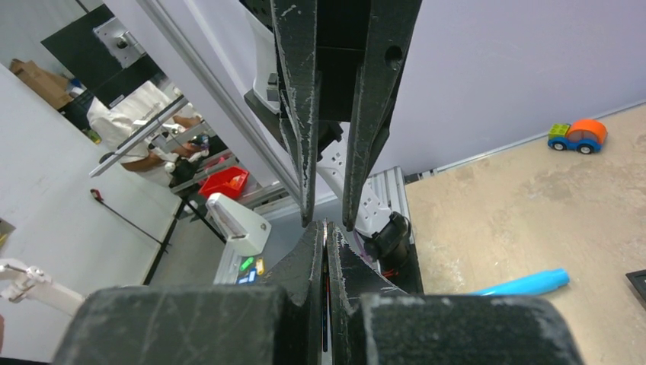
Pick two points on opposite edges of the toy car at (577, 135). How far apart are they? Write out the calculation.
Actual size ≈ 6.2 cm
Endpoints: (577, 121), (577, 150)
Size in the image = 150 - 121 = 29 px
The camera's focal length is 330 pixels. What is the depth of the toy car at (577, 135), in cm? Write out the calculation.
Distance = focal length * actual size / size in the image = 330 * 6.2 / 29 = 70.6 cm
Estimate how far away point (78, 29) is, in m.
0.91
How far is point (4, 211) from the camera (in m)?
1.94
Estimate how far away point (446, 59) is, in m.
0.72
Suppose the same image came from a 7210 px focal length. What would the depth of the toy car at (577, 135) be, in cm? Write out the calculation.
Distance = focal length * actual size / size in the image = 7210 * 6.2 / 29 = 1541.4 cm
